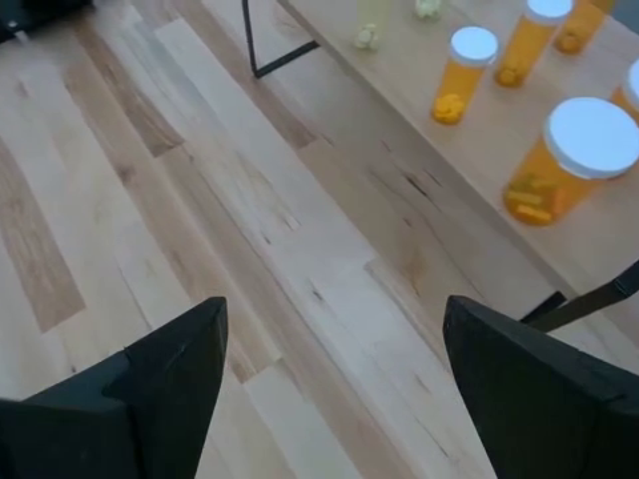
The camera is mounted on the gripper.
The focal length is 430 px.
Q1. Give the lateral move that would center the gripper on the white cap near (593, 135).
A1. Something like 13.6 centimeters right.

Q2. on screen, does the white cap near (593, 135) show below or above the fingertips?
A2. The white cap near (593, 135) appears above the fingertips in the image.

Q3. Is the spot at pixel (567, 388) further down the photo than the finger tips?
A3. Yep.

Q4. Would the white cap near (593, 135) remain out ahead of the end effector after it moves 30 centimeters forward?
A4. nope

